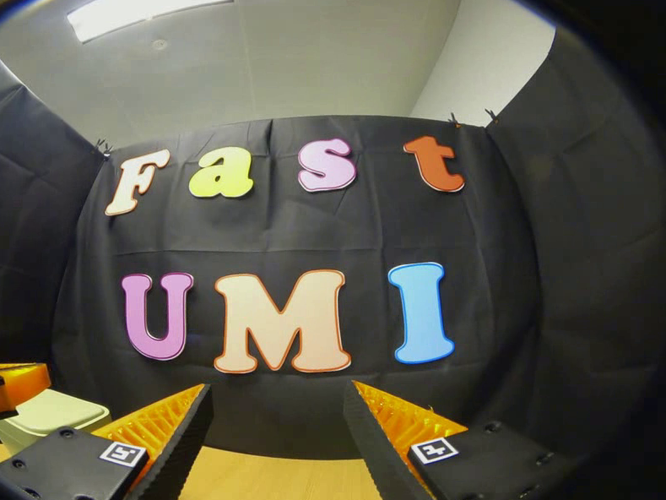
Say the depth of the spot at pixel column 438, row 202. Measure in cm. It's 86.0 cm away.
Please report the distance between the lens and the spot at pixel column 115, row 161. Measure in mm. Depth: 899 mm.
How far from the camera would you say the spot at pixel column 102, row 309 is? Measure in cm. It's about 65.0 cm away.
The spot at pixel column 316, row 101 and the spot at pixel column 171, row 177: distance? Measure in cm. I'd say 192.4 cm.
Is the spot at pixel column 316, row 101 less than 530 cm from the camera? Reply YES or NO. YES
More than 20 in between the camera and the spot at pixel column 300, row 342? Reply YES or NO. YES
